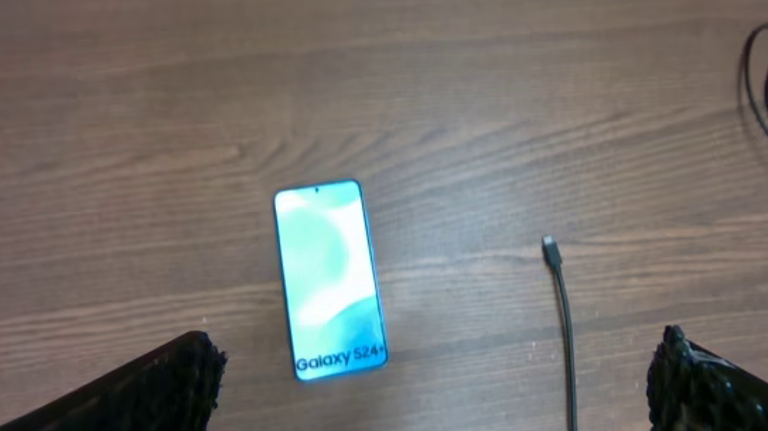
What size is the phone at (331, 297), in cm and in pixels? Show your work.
Actual span ~ 15.6 cm
Opposite edges: (314, 186), (343, 373)
Apparent span = sqrt((343 - 314)**2 + (373 - 186)**2) = 189 px
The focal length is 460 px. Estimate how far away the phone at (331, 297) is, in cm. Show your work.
Depth = focal length * actual span / apparent span = 460 * 15.6 / 189 = 38.0 cm
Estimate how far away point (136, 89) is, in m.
0.40
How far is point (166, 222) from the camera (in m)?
0.38
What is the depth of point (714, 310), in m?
0.42
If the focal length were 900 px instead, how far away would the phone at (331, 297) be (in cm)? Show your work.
Depth = focal length * actual span / apparent span = 900 * 15.6 / 189 = 74.3 cm
